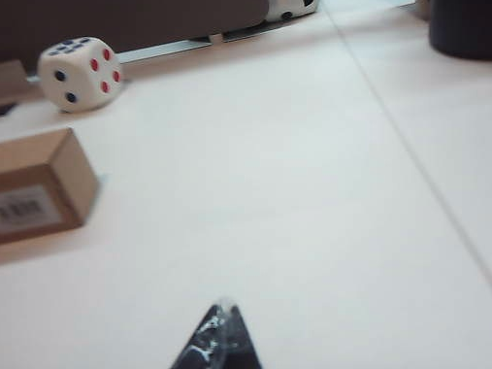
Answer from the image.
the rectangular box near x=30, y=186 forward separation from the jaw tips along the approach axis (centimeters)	22.1
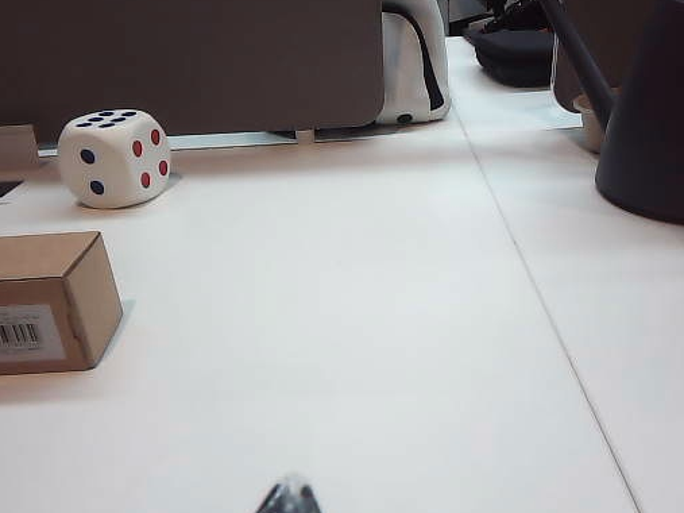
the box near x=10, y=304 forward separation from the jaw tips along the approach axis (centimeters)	22.6
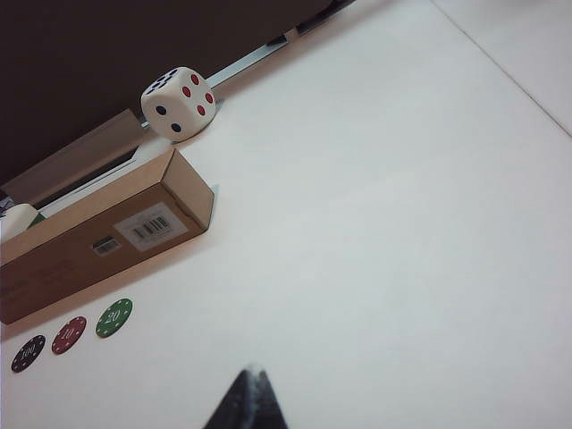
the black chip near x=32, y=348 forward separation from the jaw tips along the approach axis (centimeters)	20.7
